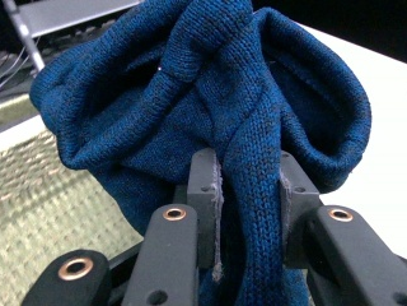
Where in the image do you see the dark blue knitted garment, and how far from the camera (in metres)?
(214, 115), 0.096 metres

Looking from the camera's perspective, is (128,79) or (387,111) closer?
(128,79)

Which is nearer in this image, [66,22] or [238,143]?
[238,143]

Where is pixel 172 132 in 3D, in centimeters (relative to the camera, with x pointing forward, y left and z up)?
(10.7, 1.2, 0.8)

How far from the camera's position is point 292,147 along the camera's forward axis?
4.00 inches

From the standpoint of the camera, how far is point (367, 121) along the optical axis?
0.098 m

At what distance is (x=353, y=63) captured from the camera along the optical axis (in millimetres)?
566

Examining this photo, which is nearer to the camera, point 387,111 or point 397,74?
point 387,111

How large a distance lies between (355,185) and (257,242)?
0.336m

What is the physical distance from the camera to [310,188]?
0.077 meters

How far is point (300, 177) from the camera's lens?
82 millimetres

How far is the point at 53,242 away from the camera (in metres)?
0.300

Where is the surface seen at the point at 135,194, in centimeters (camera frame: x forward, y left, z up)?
(13.0, 3.2, -1.9)

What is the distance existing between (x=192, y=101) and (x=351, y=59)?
1.985ft

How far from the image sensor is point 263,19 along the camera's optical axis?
0.100 metres

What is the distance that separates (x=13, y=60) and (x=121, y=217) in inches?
76.59

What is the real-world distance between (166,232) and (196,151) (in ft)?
0.158

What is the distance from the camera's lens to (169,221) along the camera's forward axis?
0.223 feet
